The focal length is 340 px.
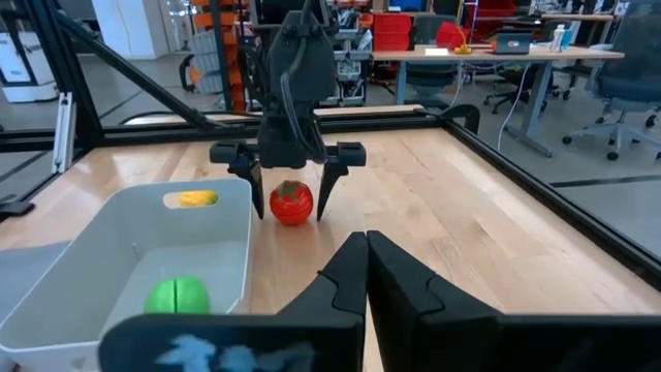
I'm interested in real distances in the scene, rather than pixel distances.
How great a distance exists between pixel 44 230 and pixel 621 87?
3.421 metres

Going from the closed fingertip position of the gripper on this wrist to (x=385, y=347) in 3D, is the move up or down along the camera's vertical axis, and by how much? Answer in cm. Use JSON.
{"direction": "down", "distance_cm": 2.0}

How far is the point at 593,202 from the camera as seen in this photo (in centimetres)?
208.5

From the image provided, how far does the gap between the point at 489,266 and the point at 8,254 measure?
1.637 ft

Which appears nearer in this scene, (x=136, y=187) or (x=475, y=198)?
(x=136, y=187)

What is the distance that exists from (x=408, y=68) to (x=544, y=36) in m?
1.345

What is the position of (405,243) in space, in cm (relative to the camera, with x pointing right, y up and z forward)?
(8.4, -6.4, 38.3)

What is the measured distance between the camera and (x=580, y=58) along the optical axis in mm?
2362

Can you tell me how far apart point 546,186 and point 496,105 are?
353.3 centimetres

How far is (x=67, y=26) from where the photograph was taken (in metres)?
0.529

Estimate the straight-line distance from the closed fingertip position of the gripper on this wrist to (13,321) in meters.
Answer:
0.229

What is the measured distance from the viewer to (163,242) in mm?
372

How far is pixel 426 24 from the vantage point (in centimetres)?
293.5

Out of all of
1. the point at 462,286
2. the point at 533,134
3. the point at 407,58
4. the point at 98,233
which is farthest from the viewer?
the point at 533,134

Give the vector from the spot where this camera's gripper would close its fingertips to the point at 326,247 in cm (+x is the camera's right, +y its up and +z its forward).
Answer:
(-1.6, -4.9, 26.8)

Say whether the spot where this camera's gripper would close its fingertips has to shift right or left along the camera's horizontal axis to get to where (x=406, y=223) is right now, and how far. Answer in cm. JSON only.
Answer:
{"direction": "right", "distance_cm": 8.2}

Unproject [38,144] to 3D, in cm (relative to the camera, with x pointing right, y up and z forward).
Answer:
(-54.2, 8.0, 60.9)

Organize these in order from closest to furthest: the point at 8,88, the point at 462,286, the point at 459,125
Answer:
the point at 462,286, the point at 459,125, the point at 8,88

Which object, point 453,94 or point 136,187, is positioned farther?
point 453,94

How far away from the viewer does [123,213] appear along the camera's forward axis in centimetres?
33.3

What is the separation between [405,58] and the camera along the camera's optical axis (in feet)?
7.092

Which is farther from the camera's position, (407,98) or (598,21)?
(598,21)

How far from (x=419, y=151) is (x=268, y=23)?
0.374 meters

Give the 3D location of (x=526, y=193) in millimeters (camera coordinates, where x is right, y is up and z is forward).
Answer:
(281, -9, 480)

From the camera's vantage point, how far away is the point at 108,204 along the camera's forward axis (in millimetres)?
313

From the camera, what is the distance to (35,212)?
431 mm

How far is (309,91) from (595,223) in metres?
0.368
